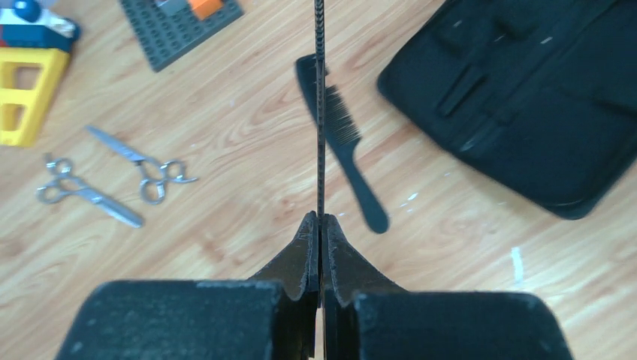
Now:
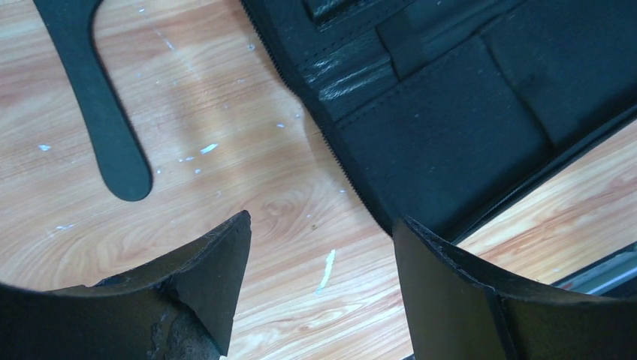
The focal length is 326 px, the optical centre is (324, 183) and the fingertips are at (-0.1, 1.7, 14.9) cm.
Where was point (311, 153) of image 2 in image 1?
[470, 185]
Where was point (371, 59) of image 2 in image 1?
[484, 123]
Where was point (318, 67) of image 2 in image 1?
[458, 137]
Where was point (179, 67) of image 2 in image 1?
[390, 161]
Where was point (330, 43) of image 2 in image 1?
[458, 124]
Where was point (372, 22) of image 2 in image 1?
[476, 106]
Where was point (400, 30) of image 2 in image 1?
[496, 103]
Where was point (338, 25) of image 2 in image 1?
[458, 114]
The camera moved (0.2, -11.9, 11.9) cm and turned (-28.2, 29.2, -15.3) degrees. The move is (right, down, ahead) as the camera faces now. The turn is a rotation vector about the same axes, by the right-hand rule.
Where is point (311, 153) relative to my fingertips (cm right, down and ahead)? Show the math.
In image 1: (470, 185)
Lens distortion: small
Without the rotation = (470, 185) rotated by (28.2, -29.2, 15.3) degrees = (316, 36)
Shift in y = 36 − 153 = -117 px
Pixels from centre = 36 − 183 = -147 px
Depth = (focal length × move down − pixels from centre × move ahead) ÷ shift = (326 × (-11.9) − (-147) × 11.9) ÷ (-117) = (-3879.4 − (-1749.3)) ÷ (-117) = -2130.1 ÷ (-117) = 18.2 cm
Right of the camera = (x − centre x) × depth ÷ focal length = (311 − 324) × 18.2 ÷ 326 = -0.7 cm
Down from the camera = (y − centre y) × depth ÷ focal length = (153 − 183) × 18.2 ÷ 326 = -1.7 cm
Offset = (right, down, depth) − fingertips = (-0.7, -1.7, 18.2) − (-0.1, 1.7, 14.9) = (-0.6, -3.4, 3.3) cm
Between the fingers? no
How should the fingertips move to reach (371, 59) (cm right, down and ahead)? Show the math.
In image 1: (484, 123)
Lens distortion: small
Without the rotation = (484, 123) rotated by (28.2, -29.2, 15.3) degrees = (352, -26)
Shift in y = -26 − 59 = -85 px
Pixels from centre = -26 − 183 = -209 px
Depth = (focal length × move down − pixels from centre × move ahead) ÷ shift = (326 × (-11.9) − (-209) × 11.9) ÷ (-85) = (-3879.4 − (-2487.1)) ÷ (-85) = -1392.3 ÷ (-85) = 16.4 cm
Right of the camera = (x − centre x) × depth ÷ focal length = (371 − 324) × 16.4 ÷ 326 = 2.4 cm
Down from the camera = (y − centre y) × depth ÷ focal length = (59 − 183) × 16.4 ÷ 326 = -6.2 cm
Offset = (right, down, depth) − fingertips = (2.4, -6.2, 16.4) − (-0.1, 1.7, 14.9) = (2.5, -7.9, 1.5) cm
Between the fingers? no
